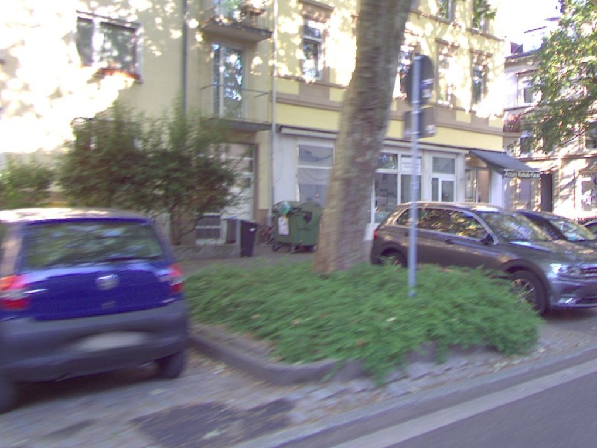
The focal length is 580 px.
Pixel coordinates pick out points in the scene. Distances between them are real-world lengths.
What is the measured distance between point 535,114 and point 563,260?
3586cm

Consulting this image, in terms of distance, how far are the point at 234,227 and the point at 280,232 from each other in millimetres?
2113

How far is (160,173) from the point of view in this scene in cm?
1334

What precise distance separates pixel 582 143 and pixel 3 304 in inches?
1568

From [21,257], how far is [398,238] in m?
6.91

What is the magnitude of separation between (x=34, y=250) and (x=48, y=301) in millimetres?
491

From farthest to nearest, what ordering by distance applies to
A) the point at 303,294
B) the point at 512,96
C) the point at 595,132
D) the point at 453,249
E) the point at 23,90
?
the point at 512,96 → the point at 595,132 → the point at 23,90 → the point at 453,249 → the point at 303,294

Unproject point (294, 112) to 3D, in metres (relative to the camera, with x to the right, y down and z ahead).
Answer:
(-0.10, -3.70, 20.02)

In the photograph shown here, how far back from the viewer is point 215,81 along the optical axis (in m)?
17.5

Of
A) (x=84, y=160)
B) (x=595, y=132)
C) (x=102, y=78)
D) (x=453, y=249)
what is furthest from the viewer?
(x=595, y=132)

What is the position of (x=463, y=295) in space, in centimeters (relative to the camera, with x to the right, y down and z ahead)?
(185, 78, 639)

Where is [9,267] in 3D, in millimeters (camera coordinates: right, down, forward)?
(-2233, 324, 4781)

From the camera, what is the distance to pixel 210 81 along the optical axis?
18.2 meters

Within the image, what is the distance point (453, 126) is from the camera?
24.8 meters

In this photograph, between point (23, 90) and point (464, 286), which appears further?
point (23, 90)

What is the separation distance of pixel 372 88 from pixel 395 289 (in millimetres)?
2307

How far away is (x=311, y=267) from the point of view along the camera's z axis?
775 centimetres

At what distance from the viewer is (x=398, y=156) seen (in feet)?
75.4

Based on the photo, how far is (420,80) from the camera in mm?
6591

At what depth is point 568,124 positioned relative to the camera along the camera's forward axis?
32.2 meters

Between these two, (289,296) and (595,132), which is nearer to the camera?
(289,296)

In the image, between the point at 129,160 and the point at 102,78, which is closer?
the point at 129,160

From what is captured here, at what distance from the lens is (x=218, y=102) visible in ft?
59.7
